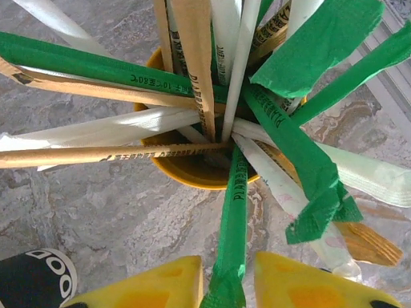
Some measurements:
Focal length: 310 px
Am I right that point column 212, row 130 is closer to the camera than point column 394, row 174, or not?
No
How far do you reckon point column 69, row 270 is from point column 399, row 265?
About 0.304 metres
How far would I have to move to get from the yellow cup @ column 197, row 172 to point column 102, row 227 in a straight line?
About 0.166 metres
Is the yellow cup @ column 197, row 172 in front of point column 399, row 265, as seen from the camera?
Yes
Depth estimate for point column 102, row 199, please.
About 0.310 metres
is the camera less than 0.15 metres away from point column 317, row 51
Yes
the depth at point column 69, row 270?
About 0.308 metres
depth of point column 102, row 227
About 0.311 metres
